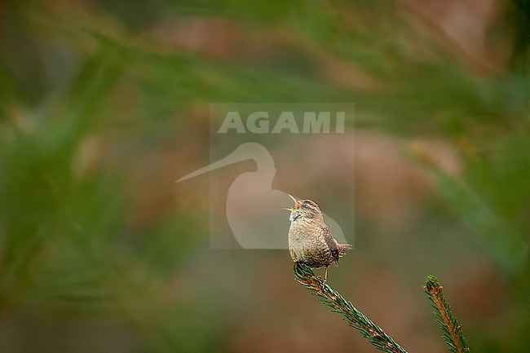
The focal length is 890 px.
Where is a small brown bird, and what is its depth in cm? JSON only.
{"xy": [312, 237], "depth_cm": 91.3}
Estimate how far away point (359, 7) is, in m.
1.115
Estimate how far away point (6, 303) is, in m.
1.179
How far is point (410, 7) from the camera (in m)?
1.158
